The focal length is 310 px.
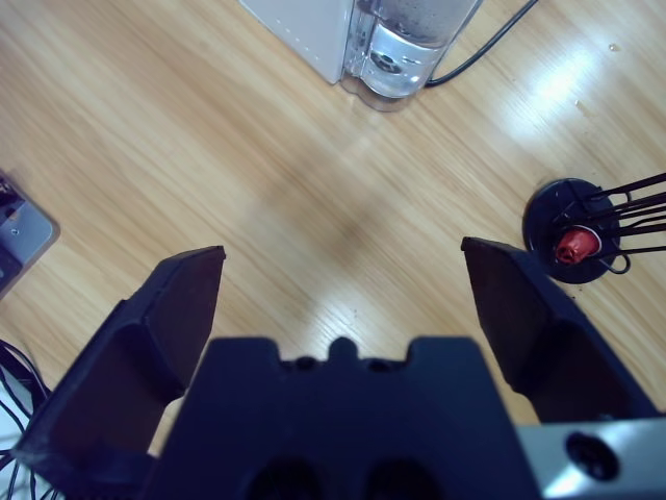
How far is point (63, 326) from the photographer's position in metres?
0.27

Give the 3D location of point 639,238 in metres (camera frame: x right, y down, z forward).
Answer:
(0.333, -0.029, 0.338)

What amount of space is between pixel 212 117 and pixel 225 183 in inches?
2.55

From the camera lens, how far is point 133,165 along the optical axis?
28.0 centimetres

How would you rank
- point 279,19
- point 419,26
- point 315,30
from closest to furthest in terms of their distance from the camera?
point 419,26, point 315,30, point 279,19

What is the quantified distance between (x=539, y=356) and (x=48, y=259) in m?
0.36

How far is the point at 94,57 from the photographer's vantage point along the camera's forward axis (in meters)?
0.28

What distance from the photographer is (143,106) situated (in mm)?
284

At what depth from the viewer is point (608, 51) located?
13.62 inches

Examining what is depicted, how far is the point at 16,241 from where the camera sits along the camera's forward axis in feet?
0.84

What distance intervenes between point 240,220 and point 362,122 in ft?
0.50

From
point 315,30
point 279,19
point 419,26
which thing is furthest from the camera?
point 279,19

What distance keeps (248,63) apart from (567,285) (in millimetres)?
394

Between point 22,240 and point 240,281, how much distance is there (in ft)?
0.61

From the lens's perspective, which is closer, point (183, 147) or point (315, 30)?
point (315, 30)

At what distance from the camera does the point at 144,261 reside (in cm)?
27.6

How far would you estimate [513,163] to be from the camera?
324mm

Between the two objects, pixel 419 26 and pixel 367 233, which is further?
pixel 367 233

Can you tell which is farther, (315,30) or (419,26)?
(315,30)

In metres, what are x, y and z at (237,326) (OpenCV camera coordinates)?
(-0.095, 0.057, 0.283)

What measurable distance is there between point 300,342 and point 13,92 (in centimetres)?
35.5

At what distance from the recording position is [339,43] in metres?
0.25

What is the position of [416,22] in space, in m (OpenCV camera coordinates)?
(0.050, -0.160, 0.202)
